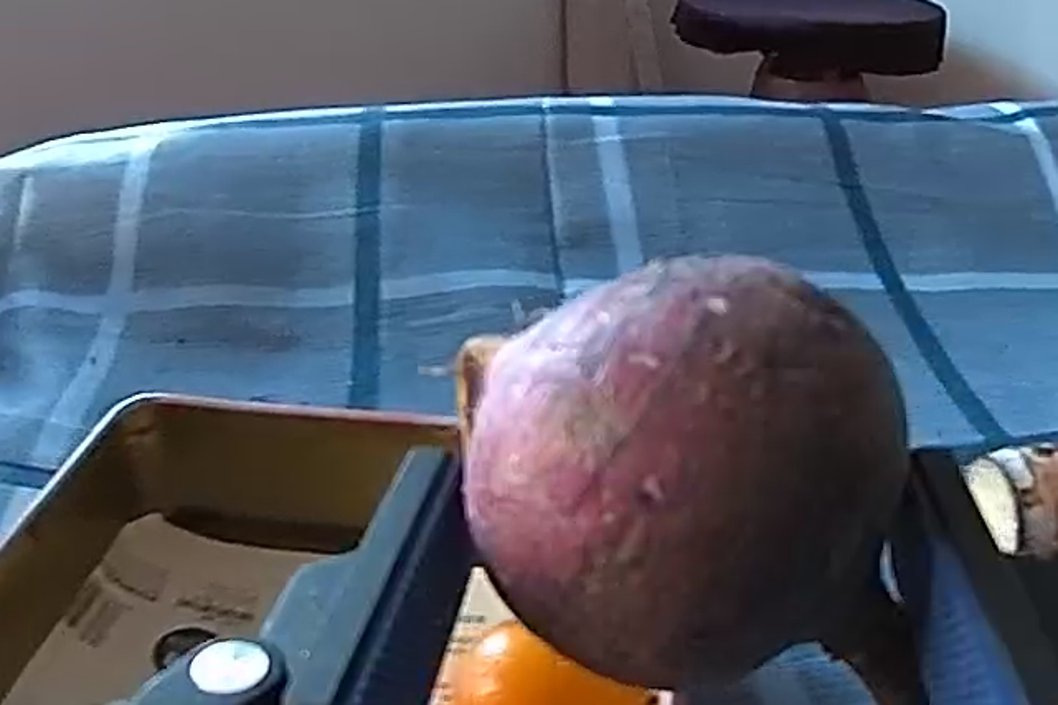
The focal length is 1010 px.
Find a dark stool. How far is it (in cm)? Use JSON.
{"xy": [812, 33], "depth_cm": 204.0}
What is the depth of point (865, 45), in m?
2.04
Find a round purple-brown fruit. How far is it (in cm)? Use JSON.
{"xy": [685, 458], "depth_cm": 9.0}
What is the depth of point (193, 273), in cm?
36.1
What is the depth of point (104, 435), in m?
0.22
